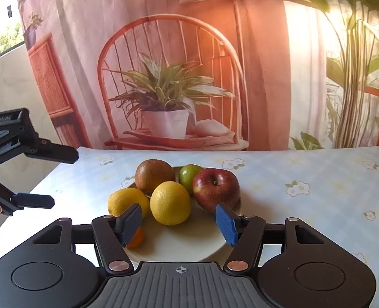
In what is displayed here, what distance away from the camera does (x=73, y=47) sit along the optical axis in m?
0.481

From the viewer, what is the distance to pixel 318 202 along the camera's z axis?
26.5 centimetres

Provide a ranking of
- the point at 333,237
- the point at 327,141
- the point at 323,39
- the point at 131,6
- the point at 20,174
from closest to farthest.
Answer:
the point at 333,237 < the point at 323,39 < the point at 131,6 < the point at 327,141 < the point at 20,174

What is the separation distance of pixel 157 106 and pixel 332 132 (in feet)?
1.594

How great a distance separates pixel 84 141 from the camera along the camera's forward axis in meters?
0.693

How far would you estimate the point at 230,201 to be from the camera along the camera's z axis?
258 millimetres

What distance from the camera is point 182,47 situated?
426 millimetres

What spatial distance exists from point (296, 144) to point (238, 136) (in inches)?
6.53

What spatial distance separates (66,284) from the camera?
0.133 ft

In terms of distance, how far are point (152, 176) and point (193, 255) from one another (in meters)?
0.136

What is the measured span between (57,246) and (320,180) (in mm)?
376

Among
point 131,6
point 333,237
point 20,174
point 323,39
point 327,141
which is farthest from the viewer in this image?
point 20,174

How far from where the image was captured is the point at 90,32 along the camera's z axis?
44.5 centimetres

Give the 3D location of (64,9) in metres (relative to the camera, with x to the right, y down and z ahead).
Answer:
(-0.373, -0.451, 0.406)

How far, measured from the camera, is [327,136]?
1.479ft

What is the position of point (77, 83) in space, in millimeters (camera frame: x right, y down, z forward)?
(-365, -234, 558)

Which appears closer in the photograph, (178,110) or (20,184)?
(178,110)

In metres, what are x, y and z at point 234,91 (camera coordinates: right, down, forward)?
(0.109, -0.149, 0.458)

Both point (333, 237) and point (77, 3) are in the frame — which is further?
point (77, 3)

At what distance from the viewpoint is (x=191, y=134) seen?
55.0 centimetres

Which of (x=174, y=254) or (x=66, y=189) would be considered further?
(x=66, y=189)

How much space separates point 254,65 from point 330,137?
0.925 feet

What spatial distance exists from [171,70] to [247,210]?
367mm
